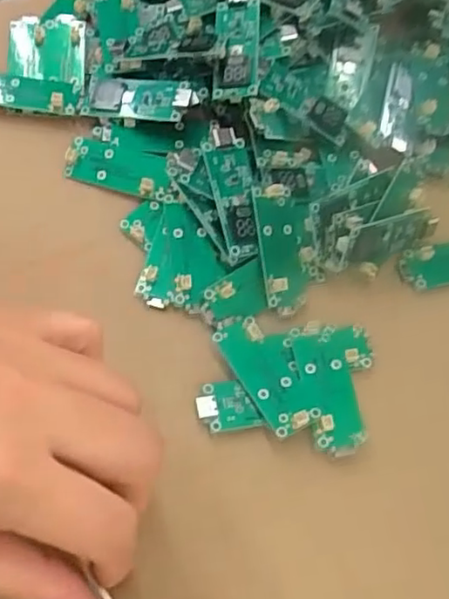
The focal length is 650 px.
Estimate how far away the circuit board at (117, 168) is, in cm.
27.9
